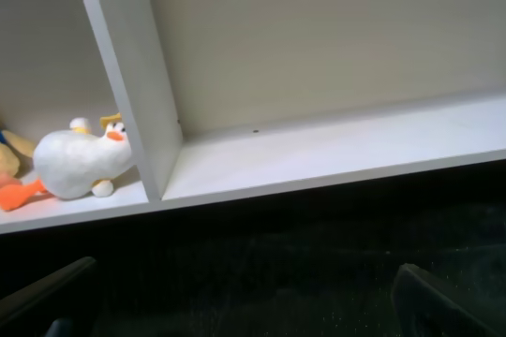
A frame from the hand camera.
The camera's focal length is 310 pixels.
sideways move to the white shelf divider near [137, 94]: left: 0.112 m
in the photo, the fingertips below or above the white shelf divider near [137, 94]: below
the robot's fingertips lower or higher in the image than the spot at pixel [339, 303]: higher
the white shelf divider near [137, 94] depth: 0.299 m
